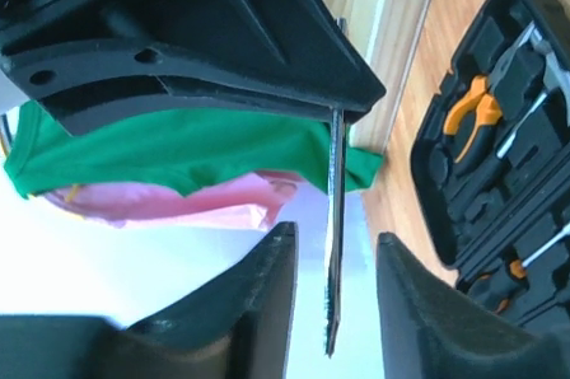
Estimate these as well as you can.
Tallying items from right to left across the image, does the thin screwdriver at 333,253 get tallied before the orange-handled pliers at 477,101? No
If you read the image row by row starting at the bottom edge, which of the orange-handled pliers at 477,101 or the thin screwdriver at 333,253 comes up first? The thin screwdriver
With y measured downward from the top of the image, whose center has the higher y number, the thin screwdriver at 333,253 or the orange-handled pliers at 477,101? The thin screwdriver
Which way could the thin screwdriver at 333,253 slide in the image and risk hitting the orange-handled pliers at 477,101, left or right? Right
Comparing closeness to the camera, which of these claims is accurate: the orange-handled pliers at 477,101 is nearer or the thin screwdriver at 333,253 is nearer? The thin screwdriver is nearer
